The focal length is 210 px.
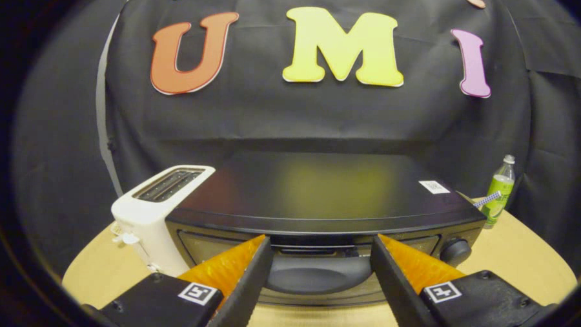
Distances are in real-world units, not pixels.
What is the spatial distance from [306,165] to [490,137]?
72.8 cm

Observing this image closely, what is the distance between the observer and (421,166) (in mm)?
281

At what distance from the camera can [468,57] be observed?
1.421 ft

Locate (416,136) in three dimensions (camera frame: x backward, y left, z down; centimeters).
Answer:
(-51.5, -34.9, -9.1)

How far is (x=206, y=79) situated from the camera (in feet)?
1.737

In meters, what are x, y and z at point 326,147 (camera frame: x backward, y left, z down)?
(-0.538, -0.093, -0.049)

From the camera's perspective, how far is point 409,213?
0.162m

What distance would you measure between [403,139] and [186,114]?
62.1 cm

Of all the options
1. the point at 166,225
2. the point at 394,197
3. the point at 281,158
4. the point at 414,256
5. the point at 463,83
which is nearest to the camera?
the point at 414,256

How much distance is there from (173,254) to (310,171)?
9.12 inches

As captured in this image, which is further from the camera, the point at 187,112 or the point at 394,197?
the point at 187,112

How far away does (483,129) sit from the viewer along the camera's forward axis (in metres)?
0.496

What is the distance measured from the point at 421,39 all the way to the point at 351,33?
0.241m

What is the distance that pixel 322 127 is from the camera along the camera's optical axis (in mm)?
532

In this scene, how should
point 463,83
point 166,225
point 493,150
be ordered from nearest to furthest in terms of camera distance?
1. point 166,225
2. point 463,83
3. point 493,150

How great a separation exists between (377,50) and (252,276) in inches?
25.99

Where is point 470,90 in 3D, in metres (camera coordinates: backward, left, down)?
(-0.459, -0.570, -0.279)

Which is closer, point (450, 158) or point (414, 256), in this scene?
point (414, 256)

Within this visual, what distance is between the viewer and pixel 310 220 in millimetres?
166

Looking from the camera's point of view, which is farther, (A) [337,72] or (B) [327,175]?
(A) [337,72]

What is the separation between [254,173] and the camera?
0.888ft

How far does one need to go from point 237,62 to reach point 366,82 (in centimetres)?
36.5

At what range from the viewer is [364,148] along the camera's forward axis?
532mm
